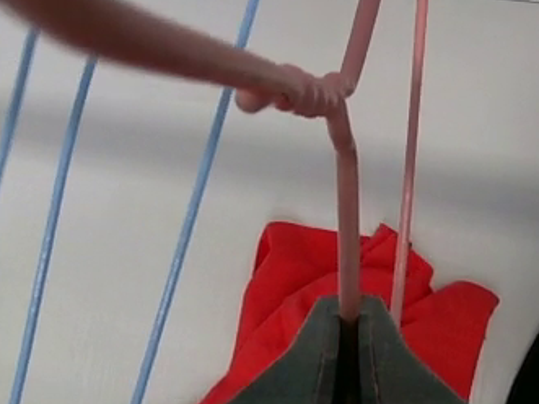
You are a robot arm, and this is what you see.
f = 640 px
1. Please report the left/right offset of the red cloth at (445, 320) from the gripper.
Relative to the jaws, the side-to-side position of the red cloth at (445, 320) is 0.069 metres right.
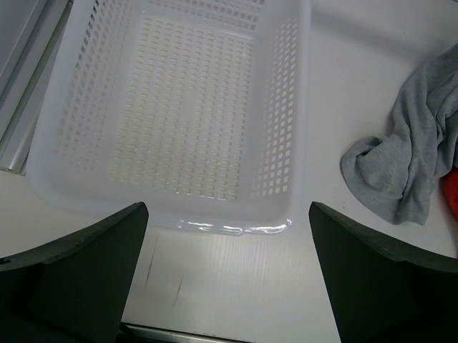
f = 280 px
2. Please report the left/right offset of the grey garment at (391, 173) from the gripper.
Relative to the jaws, the side-to-side position of the grey garment at (391, 173) is 0.239 metres right.
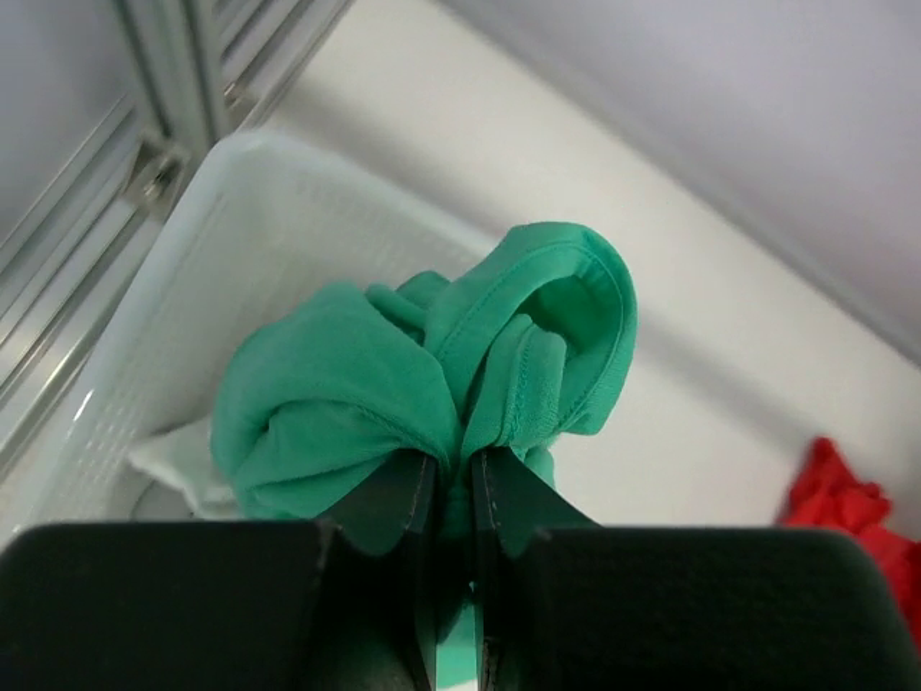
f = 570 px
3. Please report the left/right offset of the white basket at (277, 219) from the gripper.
Relative to the jaws, the side-to-side position of the white basket at (277, 219) is 0.138 metres left.
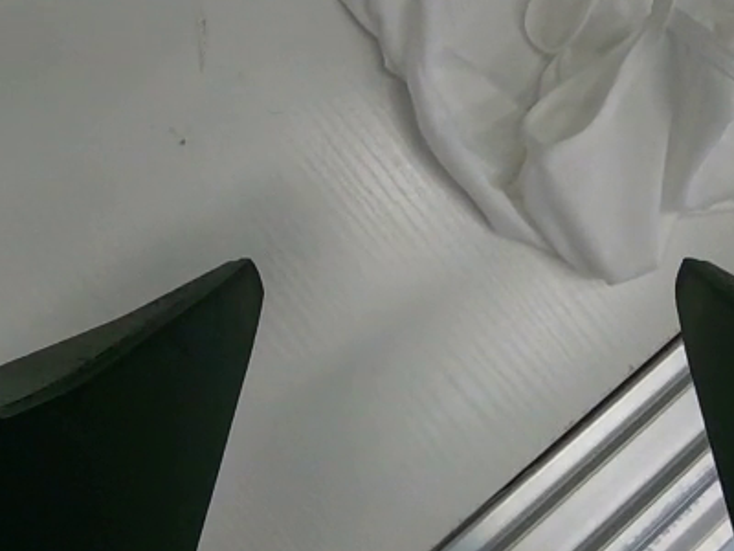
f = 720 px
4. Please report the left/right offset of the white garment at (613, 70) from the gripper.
Relative to the jaws, the side-to-side position of the white garment at (613, 70) is 0.059 metres right.
